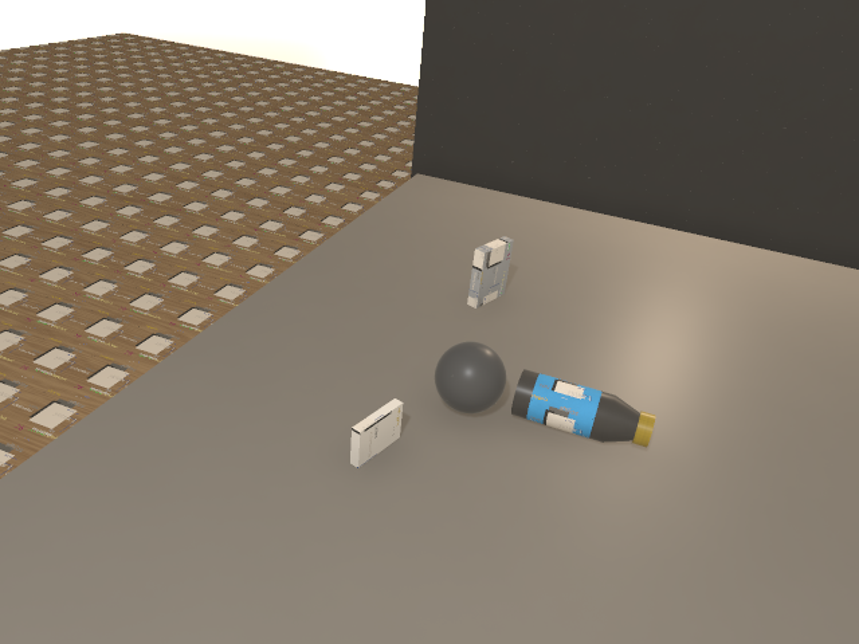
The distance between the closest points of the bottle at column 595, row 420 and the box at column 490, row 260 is 17 centimetres.
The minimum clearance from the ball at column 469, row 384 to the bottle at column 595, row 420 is 1 centimetre.
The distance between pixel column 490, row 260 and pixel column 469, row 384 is 23 centimetres.
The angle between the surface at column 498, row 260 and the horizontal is 90°.
